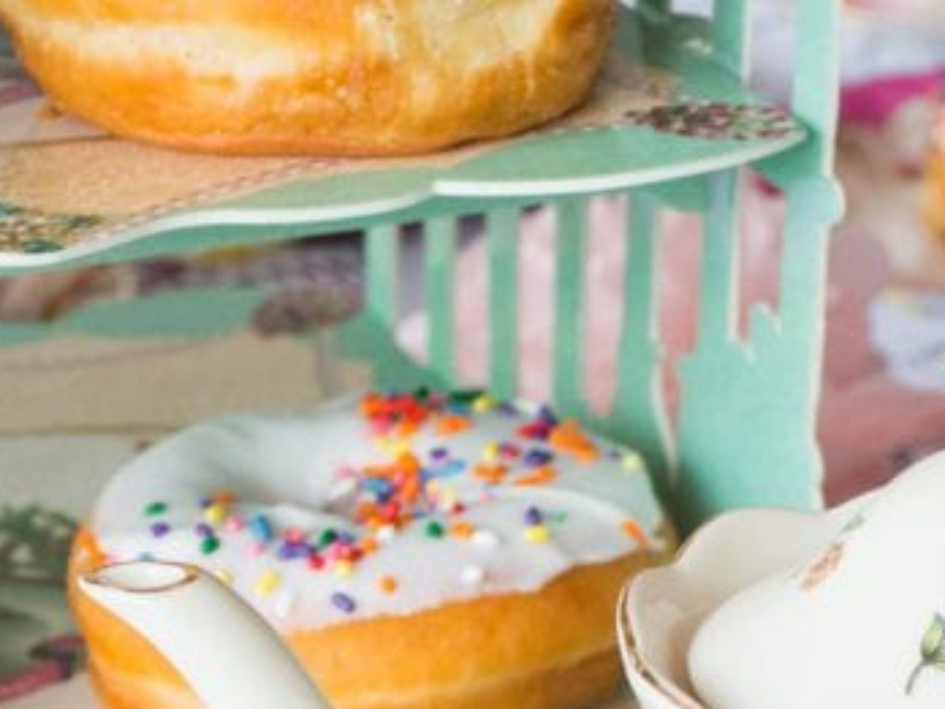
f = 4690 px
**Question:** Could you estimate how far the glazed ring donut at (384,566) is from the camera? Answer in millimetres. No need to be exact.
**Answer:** 725 mm

